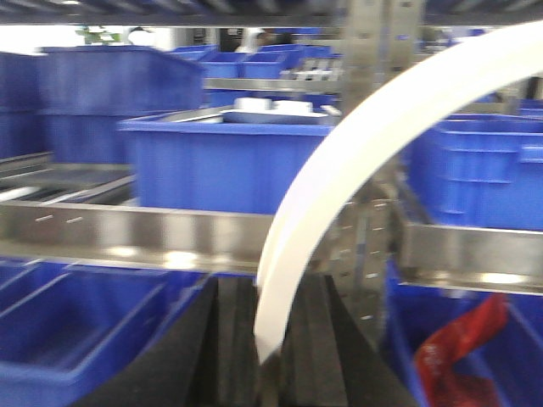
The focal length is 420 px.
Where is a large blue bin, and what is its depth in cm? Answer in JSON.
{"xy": [231, 167], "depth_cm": 71.1}
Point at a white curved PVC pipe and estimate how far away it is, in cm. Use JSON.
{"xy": [506, 55], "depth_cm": 8.2}
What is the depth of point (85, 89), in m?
1.06
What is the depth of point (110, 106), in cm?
106.5
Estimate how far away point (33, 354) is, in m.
1.10
